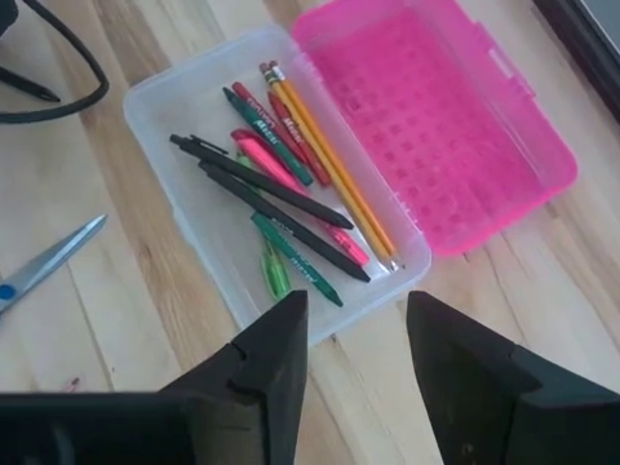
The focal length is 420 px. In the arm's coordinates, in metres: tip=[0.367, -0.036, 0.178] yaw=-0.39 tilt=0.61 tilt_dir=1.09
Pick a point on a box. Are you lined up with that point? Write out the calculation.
Box: pixel (454, 154)
Where the gripper would land if lowered straight down: (319, 328)
Offset right in the picture ≈ 0.107 m
Offset up in the picture ≈ 0.136 m
Picture right, in the arm's axes = (cos(yaw), sin(yaw)) = (cos(-0.39), sin(-0.39)) = (0.925, -0.380)
Picture up, in the arm's axes = (-sin(yaw), cos(yaw)) = (0.380, 0.925)
Move = offset right * picture right + offset up * picture up = 0.107 * (0.925, -0.380) + 0.136 * (0.380, 0.925) = (0.151, 0.085) m
New position = tip + move = (0.367, -0.036) + (0.151, 0.085) = (0.518, 0.049) m
Length of the move = sqrt(0.151^2 + 0.085^2) = 0.173 m
Lined up (within 0.02 m)? 0.173 >= 0.02, so no
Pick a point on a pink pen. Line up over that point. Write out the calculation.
Pink pen: pixel (249, 142)
Where the gripper would land if lowered straight down: (319, 328)
Offset right in the picture ≈ -0.051 m
Offset up in the picture ≈ 0.132 m
Picture right, in the arm's axes = (cos(yaw), sin(yaw)) = (cos(-0.39), sin(-0.39)) = (0.925, -0.380)
Picture up, in the arm's axes = (-sin(yaw), cos(yaw)) = (0.380, 0.925)
Move = offset right * picture right + offset up * picture up = -0.051 * (0.925, -0.380) + 0.132 * (0.380, 0.925) = (0.003, 0.141) m
New position = tip + move = (0.367, -0.036) + (0.003, 0.141) = (0.370, 0.105) m
Length of the move = sqrt(0.003^2 + 0.141^2) = 0.141 m
Lined up to begin with (within 0.02 m)? 0.141 >= 0.02, so no
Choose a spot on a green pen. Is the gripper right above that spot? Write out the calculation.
Green pen: pixel (244, 109)
Where the gripper would land if lowered straight down: (319, 328)
Offset right in the picture ≈ -0.057 m
Offset up in the picture ≈ 0.163 m
Picture right, in the arm's axes = (cos(yaw), sin(yaw)) = (cos(-0.39), sin(-0.39)) = (0.925, -0.380)
Picture up, in the arm's axes = (-sin(yaw), cos(yaw)) = (0.380, 0.925)
Move = offset right * picture right + offset up * picture up = -0.057 * (0.925, -0.380) + 0.163 * (0.380, 0.925) = (0.009, 0.172) m
New position = tip + move = (0.367, -0.036) + (0.009, 0.172) = (0.376, 0.136) m
Length of the move = sqrt(0.009^2 + 0.172^2) = 0.172 m
Lined up (within 0.02 m)? 0.172 >= 0.02, so no
